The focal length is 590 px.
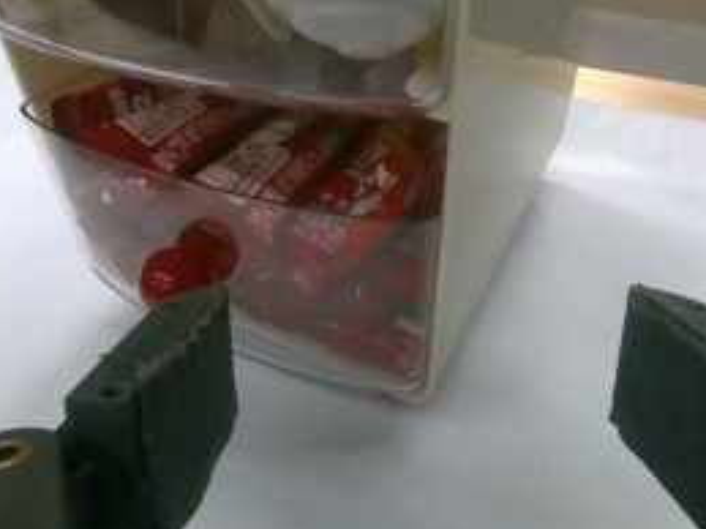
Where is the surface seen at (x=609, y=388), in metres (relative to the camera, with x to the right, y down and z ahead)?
(0.083, 0.040, 0.188)

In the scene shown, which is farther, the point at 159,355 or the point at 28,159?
the point at 28,159

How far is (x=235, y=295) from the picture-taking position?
0.554 feet

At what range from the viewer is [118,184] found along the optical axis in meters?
0.167

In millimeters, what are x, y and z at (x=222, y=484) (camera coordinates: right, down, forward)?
(-37, 62, 168)

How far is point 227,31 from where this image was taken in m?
0.117

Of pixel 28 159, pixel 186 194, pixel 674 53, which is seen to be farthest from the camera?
pixel 674 53

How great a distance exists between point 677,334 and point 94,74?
0.549 feet

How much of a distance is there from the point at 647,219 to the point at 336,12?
0.655ft

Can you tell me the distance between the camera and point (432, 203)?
12.4cm

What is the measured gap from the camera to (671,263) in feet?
0.762

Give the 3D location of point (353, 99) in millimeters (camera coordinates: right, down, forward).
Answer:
(0, -31, 112)

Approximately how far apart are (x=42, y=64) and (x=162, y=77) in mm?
65

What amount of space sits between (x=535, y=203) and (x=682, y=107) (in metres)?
0.163

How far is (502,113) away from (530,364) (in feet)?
0.295

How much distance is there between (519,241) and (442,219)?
0.424 feet

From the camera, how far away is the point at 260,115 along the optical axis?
194mm

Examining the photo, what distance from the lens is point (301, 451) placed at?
0.175 meters

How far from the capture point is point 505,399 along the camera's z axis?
0.611 feet

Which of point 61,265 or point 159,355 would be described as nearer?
point 159,355

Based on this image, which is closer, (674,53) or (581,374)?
(581,374)

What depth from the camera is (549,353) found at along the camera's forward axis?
20.0 centimetres

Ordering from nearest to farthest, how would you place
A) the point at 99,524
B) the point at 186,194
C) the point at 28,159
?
the point at 99,524 → the point at 186,194 → the point at 28,159
